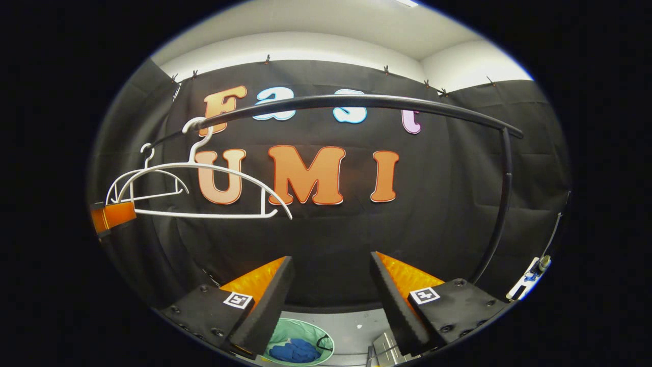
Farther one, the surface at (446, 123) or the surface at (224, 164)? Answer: The surface at (446, 123).
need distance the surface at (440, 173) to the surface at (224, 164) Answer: Approx. 1.346 m.
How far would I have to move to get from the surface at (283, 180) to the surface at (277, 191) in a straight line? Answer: Approx. 0.069 m.
